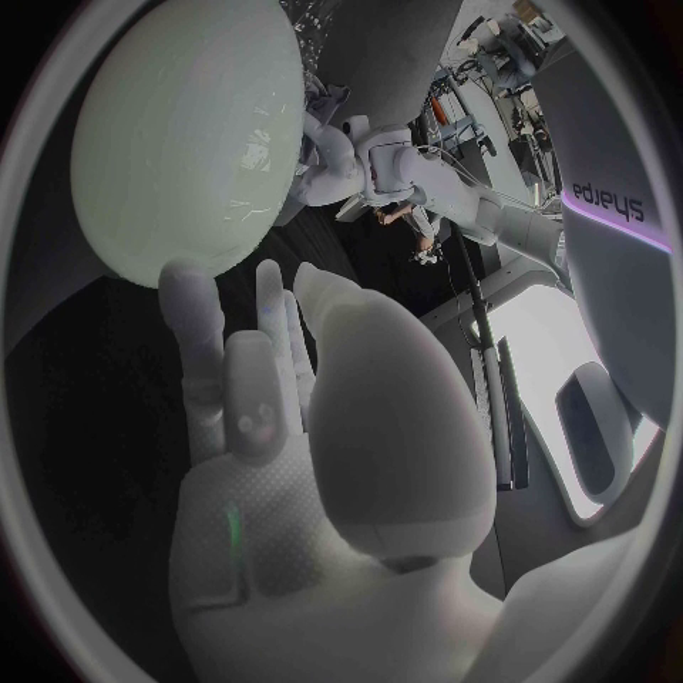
Question: For the spot at pixel (207, 211) and the spot at pixel (218, 261), which is farther from the camera?
1. the spot at pixel (218, 261)
2. the spot at pixel (207, 211)
Answer: 1

Question: If I'm looking through this camera, how far away is the spot at pixel (480, 399)?
1. 0.452 metres
2. 1.988 metres
3. 0.948 metres
Answer: 1

Question: What's the depth of the spot at pixel (505, 353) in this frame?
1. 0.673 metres
2. 0.280 metres
3. 0.434 metres
4. 1.045 metres
Answer: 3

Question: Depth reading at the spot at pixel (221, 262)?
1. 0.103 metres
2. 0.397 metres
3. 0.780 metres
4. 0.202 metres
Answer: 1

Question: Is the spot at pixel (494, 392) more distant from the camera than 0.27 metres?
1. Yes
2. No
Answer: 1

Question: What's the distance to the spot at pixel (239, 194) from the camera position?
1. 0.036 metres
2. 0.156 metres
3. 0.324 metres
4. 0.075 metres
Answer: 4

Question: Measure the straight-line distance from the spot at pixel (239, 194) to the spot at pixel (221, 262).
1. 0.076 metres
2. 0.041 metres
Answer: 2

